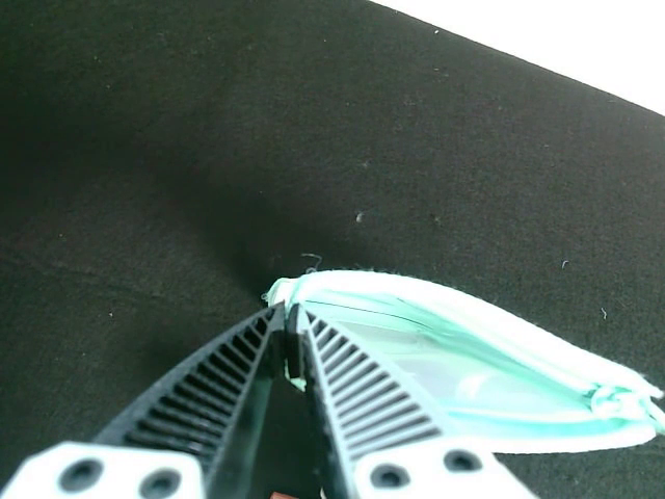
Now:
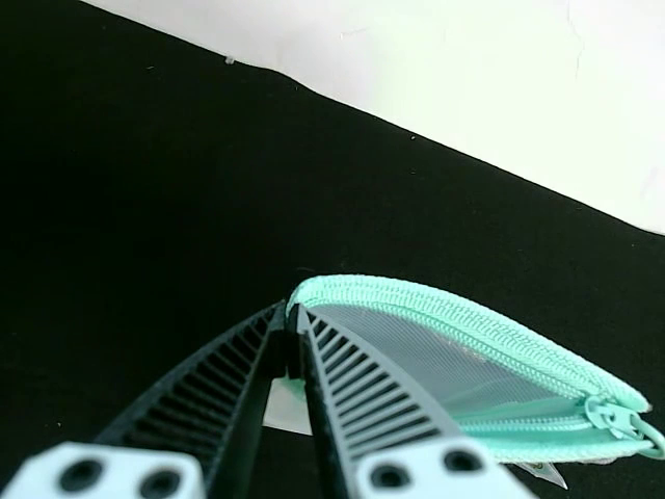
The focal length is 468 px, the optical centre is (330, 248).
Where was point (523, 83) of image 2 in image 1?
out of view
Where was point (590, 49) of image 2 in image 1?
out of view
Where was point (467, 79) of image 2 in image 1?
out of view
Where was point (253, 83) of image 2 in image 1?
out of view
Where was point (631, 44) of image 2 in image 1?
out of view
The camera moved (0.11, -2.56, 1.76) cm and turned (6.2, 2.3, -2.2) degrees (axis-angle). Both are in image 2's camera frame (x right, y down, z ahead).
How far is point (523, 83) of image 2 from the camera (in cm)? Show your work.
Match in image 1: out of view, so can't triangulate
Depth by eye ≈ 28.2 cm
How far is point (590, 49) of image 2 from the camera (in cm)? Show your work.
Match in image 1: out of view, so can't triangulate
Depth by eye ≈ 29.1 cm
